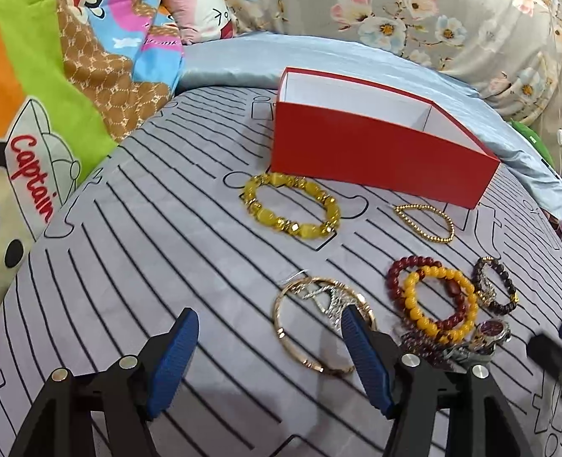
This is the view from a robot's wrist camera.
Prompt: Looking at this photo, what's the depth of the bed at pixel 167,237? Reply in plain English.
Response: That's 16.1 centimeters.

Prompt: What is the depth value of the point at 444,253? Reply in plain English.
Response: About 18.1 centimeters.

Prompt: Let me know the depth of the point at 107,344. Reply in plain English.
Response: 10.5 centimeters.

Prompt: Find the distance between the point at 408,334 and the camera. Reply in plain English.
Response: 12.4 centimeters or so.

